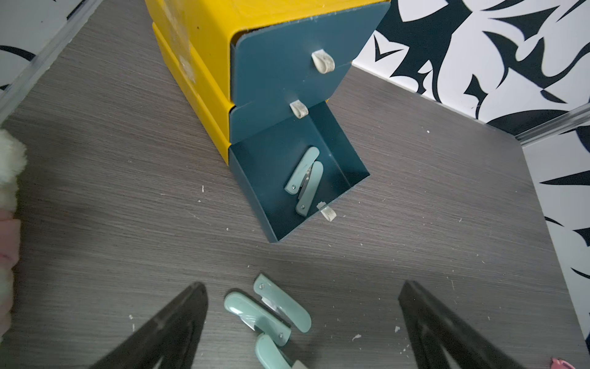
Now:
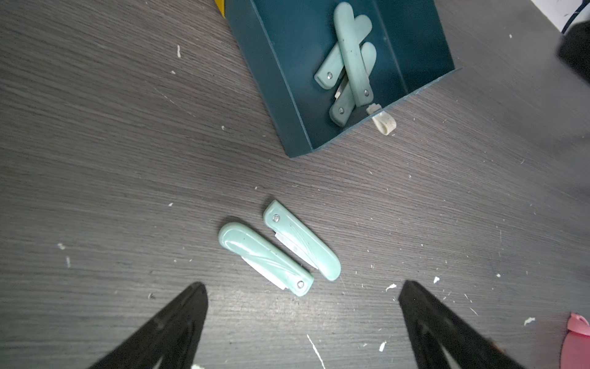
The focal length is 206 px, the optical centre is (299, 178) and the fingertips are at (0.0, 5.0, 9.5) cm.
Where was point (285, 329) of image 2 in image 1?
out of view
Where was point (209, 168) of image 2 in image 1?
[218, 257]
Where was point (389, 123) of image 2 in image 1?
[330, 214]
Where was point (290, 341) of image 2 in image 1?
out of view
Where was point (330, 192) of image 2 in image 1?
[300, 264]
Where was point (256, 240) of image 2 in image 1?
[249, 304]
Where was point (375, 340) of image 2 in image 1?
out of view
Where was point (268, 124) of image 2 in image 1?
[255, 223]
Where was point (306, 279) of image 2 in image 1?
[285, 332]
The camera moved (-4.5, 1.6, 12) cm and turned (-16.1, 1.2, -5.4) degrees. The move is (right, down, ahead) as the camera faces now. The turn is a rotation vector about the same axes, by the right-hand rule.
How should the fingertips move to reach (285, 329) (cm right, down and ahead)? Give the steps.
Same point in image 1: out of view, so can't triangulate
Estimated depth: about 19.3 cm
Right of the camera: about -1.3 cm
Down from the camera: about 13.2 cm
Offset = (right, down, depth) - fingertips = (-1.3, 13.2, 19.3) - (0.0, 5.0, 9.5) = (-1.3, 8.2, 9.8) cm
Between the fingers? no
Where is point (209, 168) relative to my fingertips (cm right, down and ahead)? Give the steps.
Same point in image 1: (218, 257)
Lens distortion: small, but non-square pixels can throw off triangulation
Estimated depth: about 17.7 cm
Right of the camera: about -7.8 cm
Down from the camera: about -0.7 cm
Offset = (right, down, depth) - fingertips = (-7.8, -0.7, 17.7) - (0.0, 5.0, 9.5) = (-7.8, -5.7, 8.2) cm
Between the fingers? no
